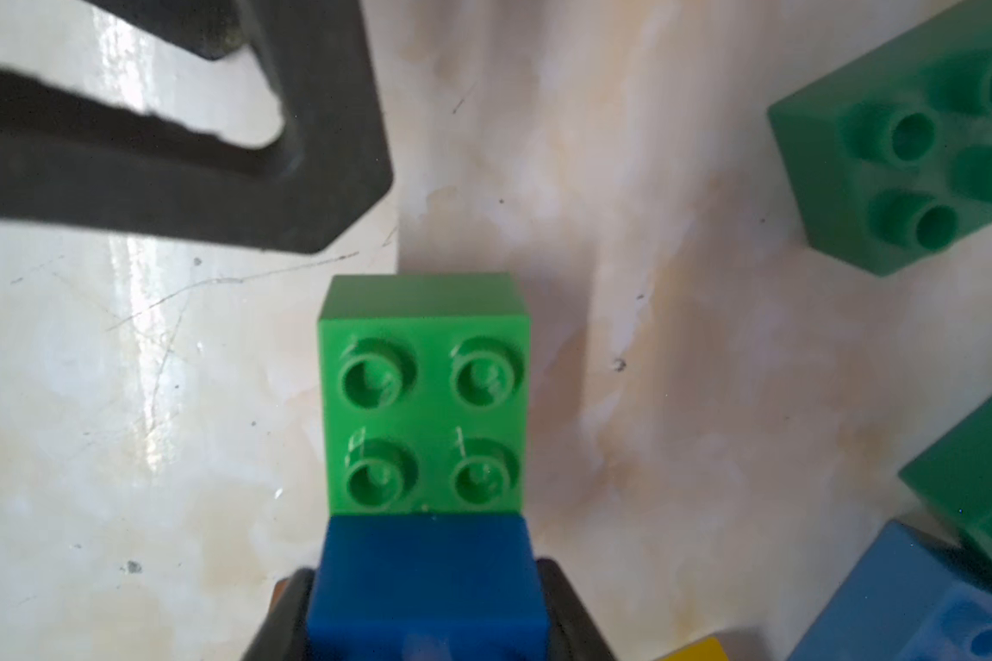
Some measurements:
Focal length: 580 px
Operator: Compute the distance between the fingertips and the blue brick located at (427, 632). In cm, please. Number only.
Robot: 2.0
